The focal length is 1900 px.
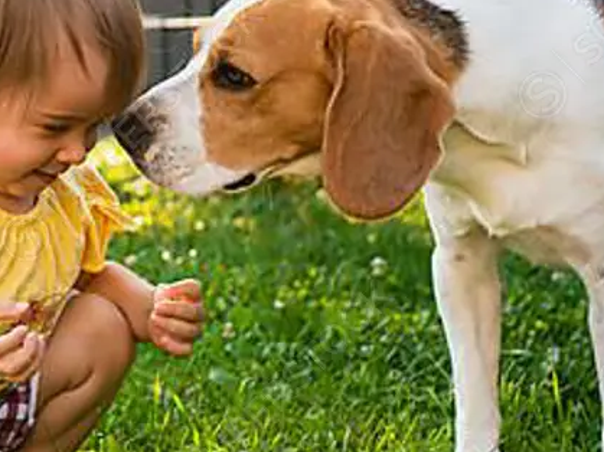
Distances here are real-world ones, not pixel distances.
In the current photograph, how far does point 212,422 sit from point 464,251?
0.65 metres

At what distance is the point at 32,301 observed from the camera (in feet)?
10.0

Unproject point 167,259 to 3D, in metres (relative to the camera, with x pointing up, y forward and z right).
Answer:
(-0.09, 5.04, -0.35)

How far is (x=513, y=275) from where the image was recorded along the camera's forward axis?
4.81 meters

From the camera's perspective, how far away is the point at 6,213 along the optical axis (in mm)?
3009

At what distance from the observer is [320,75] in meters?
2.98

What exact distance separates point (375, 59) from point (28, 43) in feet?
1.74

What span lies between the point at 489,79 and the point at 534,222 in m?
0.26

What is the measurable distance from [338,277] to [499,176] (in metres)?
1.64

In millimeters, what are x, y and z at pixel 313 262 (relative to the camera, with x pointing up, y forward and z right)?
(-98, 5089, 31)

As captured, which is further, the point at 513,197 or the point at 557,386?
the point at 557,386

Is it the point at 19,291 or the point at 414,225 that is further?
the point at 414,225

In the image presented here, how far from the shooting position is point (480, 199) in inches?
127

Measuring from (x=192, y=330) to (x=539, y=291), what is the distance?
178 centimetres

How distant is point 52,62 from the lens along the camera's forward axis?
2.83m

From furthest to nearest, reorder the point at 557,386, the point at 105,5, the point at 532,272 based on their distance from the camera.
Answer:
the point at 532,272 > the point at 557,386 > the point at 105,5

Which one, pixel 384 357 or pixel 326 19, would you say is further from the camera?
pixel 384 357

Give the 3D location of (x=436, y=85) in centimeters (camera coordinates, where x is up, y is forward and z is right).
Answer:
(22, 295, 21)

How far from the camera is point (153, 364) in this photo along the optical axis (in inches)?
163

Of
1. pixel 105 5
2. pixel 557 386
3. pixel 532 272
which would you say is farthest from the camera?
pixel 532 272

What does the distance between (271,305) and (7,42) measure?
184 cm

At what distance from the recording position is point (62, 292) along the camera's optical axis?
310cm

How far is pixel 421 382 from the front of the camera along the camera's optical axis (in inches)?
159
